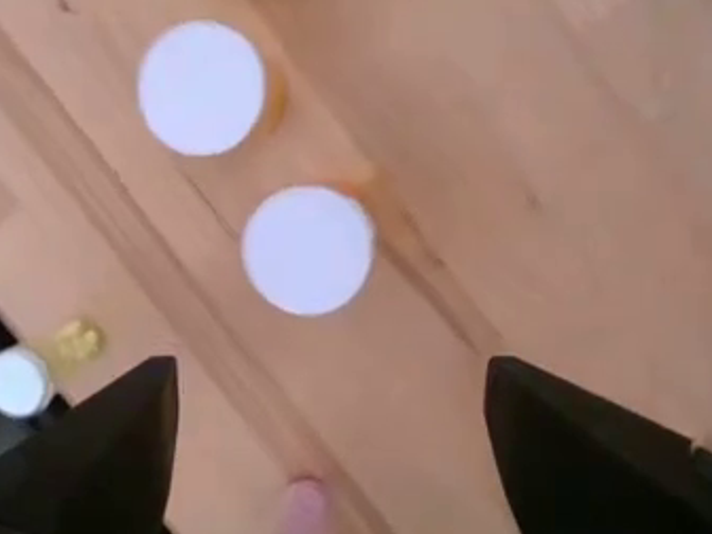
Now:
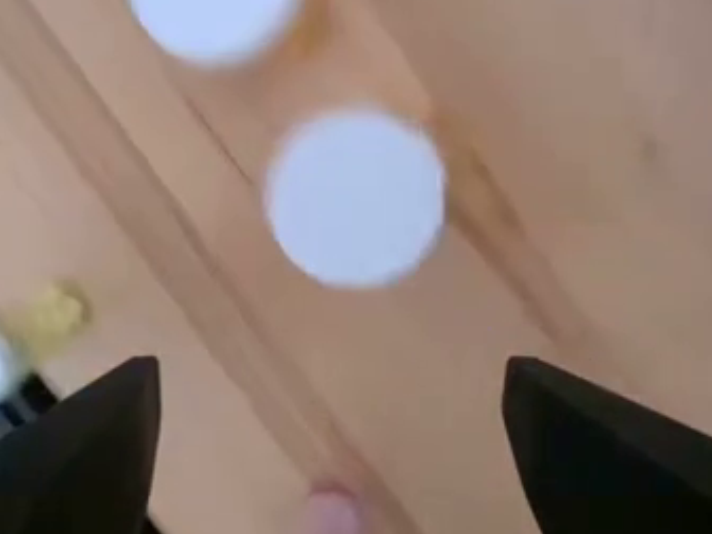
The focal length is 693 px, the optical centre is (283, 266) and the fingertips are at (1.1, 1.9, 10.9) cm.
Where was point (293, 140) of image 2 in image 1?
[265, 211]
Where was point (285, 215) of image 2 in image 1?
[259, 264]
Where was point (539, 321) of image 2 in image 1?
[460, 335]
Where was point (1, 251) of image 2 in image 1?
[31, 294]
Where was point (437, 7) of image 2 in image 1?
[374, 99]
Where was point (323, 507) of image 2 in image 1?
[297, 492]
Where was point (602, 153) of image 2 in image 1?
[501, 206]
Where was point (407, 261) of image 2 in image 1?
[352, 294]
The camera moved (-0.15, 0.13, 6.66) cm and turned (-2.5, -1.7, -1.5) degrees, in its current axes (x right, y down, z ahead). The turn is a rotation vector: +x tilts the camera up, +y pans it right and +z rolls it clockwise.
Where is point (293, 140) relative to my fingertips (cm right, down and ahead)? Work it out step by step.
Match in image 1: (265, 211)
Lens distortion: small
Corrected for the turn = (265, 211) rotated by (2.5, 1.7, 1.5) degrees = (287, 180)
Disparity in y = 180 − 140 = 40 px
Pixels from centre = 180 − 266 = -86 px
Depth = (focal length × move down − pixels from centre × move ahead) / disparity = (693 × 0.13 − (-86) × 6.66) / 40 = (90.09 − (-572.76)) / 40 = 662.85 / 40 = 16.6 cm
Right of the camera = (x − centre x) × depth / focal length = (293 − 283) × 16.6 / 693 = 0.2 cm
Down from the camera = (y − centre y) × depth / focal length = (140 − 266) × 16.6 / 693 = -3.0 cm
Offset = (right, down, depth) − fingertips = (0.2, -3.0, 16.6) − (1.1, 1.9, 10.9) = (-0.9, -4.9, 5.7) cm
Would the fingertips close on that exact spot? no
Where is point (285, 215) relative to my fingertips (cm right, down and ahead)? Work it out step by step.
Match in image 1: (259, 264)
Lens distortion: small
Corrected for the turn = (259, 264) rotated by (2.5, 1.7, 1.5) degrees = (280, 233)
Disparity in y = 233 − 215 = 18 px
Pixels from centre = 233 − 266 = -33 px
Depth = (focal length × move down − pixels from centre × move ahead) / disparity = (693 × 0.13 − (-33) × 6.66) / 18 = (90.09 − (-219.78)) / 18 = 309.87 / 18 = 17.2 cm
Right of the camera = (x − centre x) × depth / focal length = (285 − 283) × 17.2 / 693 = 0.0 cm
Down from the camera = (y − centre y) × depth / focal length = (215 − 266) × 17.2 / 693 = -1.3 cm
Offset = (right, down, depth) − fingertips = (0.0, -1.3, 17.2) − (1.1, 1.9, 10.9) = (-1.1, -3.2, 6.3) cm
Would the fingertips close on that exact spot? no
